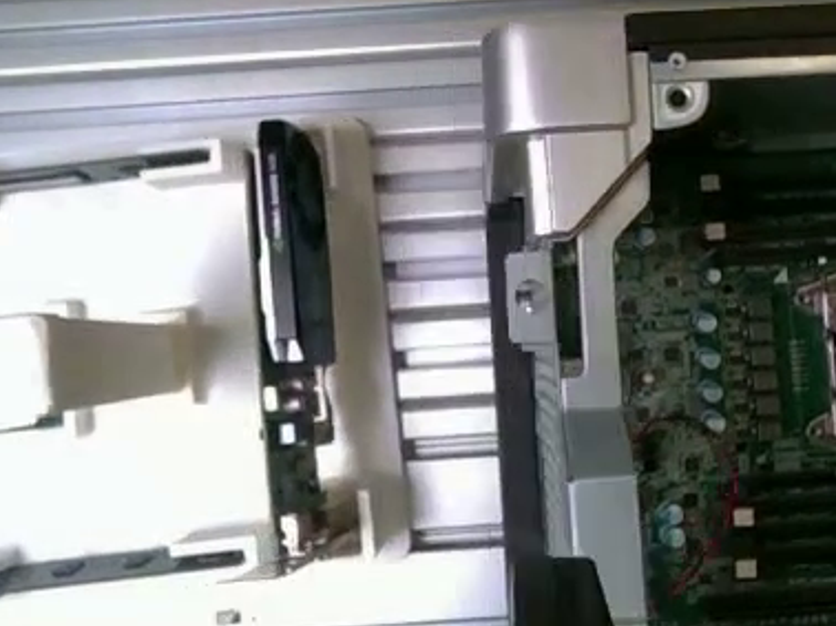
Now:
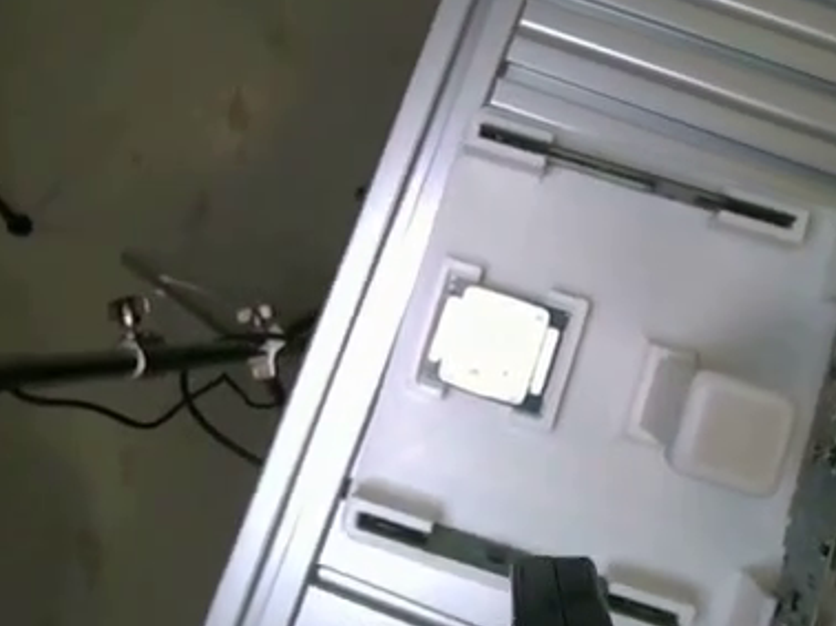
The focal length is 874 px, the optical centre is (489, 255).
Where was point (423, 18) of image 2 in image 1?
hidden
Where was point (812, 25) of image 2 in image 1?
out of view
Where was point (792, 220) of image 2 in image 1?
[208, 151]
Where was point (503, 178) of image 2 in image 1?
out of view
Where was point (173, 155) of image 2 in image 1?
out of view
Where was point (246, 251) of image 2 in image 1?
hidden
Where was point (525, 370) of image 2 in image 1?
[29, 390]
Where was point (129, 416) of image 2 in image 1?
out of view
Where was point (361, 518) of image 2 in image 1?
out of view
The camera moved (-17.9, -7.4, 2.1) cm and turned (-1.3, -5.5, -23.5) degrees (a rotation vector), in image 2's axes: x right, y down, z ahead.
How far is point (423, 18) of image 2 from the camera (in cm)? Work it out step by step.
Same point in image 1: hidden, so can't triangulate
Estimated depth ≈ 128.8 cm
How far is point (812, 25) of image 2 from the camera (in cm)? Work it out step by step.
Same point in image 1: out of view, so can't triangulate
Estimated depth ≈ 39.1 cm
